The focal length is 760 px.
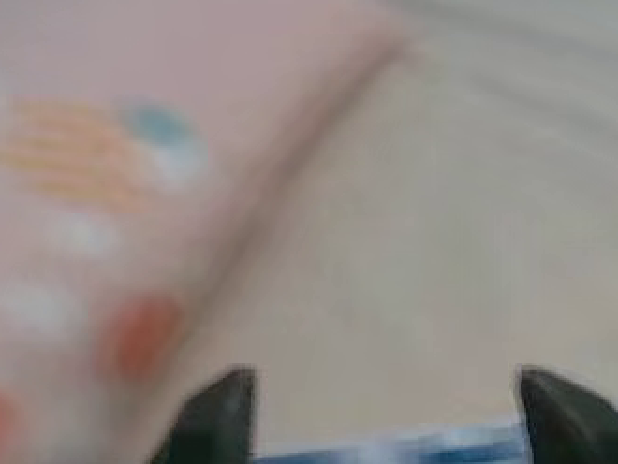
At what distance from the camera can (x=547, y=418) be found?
0.096 m

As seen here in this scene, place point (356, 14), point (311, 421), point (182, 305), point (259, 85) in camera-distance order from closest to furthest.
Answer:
point (311, 421) < point (182, 305) < point (259, 85) < point (356, 14)

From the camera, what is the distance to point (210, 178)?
340 mm

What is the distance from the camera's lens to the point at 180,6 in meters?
0.403

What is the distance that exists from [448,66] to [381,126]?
0.078 metres

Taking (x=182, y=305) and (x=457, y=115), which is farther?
(x=457, y=115)

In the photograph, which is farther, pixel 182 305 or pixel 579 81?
pixel 579 81

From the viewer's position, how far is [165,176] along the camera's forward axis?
316 millimetres

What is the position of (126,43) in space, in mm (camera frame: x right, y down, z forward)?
(-83, -85, 357)

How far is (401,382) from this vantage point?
282mm

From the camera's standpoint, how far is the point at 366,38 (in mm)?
511

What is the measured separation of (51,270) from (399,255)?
15.7 centimetres

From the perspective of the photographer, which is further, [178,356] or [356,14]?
[356,14]

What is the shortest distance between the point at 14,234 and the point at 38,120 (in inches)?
2.36

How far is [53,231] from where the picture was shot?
0.265 meters

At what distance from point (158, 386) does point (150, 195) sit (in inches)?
3.02

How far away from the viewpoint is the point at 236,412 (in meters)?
0.097

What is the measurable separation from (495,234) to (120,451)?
0.186m

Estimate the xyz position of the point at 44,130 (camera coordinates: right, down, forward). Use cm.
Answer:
(-10.0, -3.8, 29.3)

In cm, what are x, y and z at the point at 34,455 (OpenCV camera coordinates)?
(-8.6, 7.0, 23.7)

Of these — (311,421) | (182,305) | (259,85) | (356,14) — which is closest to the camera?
(311,421)

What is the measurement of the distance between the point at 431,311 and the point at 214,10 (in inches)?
8.12

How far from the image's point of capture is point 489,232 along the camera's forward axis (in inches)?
13.73
